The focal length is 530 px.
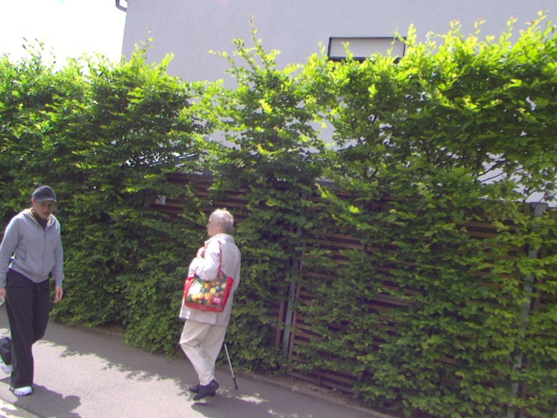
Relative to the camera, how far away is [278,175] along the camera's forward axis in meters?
5.11

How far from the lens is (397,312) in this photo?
454cm

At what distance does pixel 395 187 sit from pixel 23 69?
17.0 ft

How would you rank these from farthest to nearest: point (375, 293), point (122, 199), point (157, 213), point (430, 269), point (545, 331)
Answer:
point (122, 199) → point (157, 213) → point (375, 293) → point (430, 269) → point (545, 331)

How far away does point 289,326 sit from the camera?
516cm

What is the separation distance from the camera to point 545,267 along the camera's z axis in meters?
3.93

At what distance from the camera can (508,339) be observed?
418 cm

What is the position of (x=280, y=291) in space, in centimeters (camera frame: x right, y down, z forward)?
(2, 82, 537)

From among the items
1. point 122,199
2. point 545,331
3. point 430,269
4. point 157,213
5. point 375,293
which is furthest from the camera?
point 122,199

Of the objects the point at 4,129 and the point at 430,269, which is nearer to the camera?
the point at 430,269

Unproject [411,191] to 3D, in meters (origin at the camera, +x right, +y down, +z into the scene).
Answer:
(1.09, -0.14, 4.37)

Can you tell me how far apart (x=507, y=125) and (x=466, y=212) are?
0.74 metres

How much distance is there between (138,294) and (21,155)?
243cm

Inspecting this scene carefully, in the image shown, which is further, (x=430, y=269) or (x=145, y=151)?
(x=145, y=151)

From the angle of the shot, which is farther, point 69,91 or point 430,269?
point 69,91

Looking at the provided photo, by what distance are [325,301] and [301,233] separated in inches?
28.6

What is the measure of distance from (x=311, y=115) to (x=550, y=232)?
2.32 m

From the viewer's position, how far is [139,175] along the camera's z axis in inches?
235

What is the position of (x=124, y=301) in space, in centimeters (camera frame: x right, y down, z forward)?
(-184, 106, 625)

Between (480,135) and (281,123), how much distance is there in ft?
6.11

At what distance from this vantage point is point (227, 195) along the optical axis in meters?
5.62

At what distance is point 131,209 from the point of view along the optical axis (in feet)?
19.3

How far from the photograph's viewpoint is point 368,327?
461 centimetres
